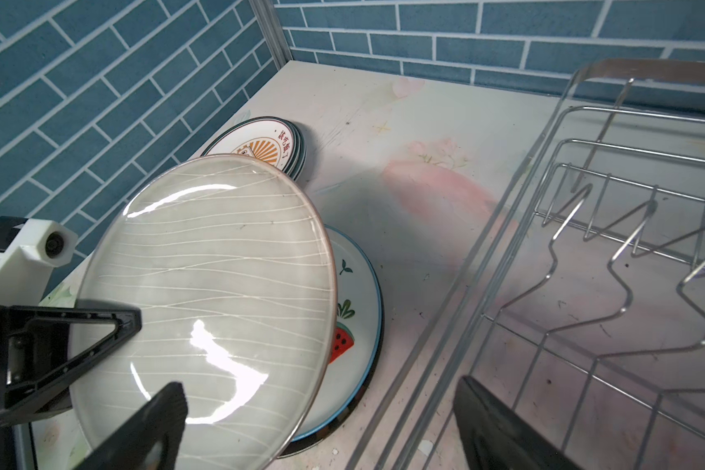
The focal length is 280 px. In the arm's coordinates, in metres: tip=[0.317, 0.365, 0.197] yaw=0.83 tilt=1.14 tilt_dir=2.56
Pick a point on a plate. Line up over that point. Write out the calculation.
Plate: pixel (214, 250)
Where the gripper would land: (383, 431)
Gap right in the picture ≈ -0.086 m
Gap up in the picture ≈ 0.096 m
Picture right, in the arm's axes = (cos(yaw), sin(yaw)) = (cos(0.83), sin(0.83)) = (0.675, 0.738)
Picture up, in the arm's axes = (-sin(yaw), cos(yaw)) = (-0.738, 0.675)
Move = gap right * picture right + gap up * picture up = -0.086 * (0.675, 0.738) + 0.096 * (-0.738, 0.675) = (-0.129, 0.001) m
Goal = tip + move = (0.317, 0.365) + (-0.129, 0.001) = (0.188, 0.366) m
Distance to move = sqrt((-0.129)^2 + 0.001^2) = 0.129 m
Lined up to begin with (within 0.02 m)? 0.129 >= 0.02, so no
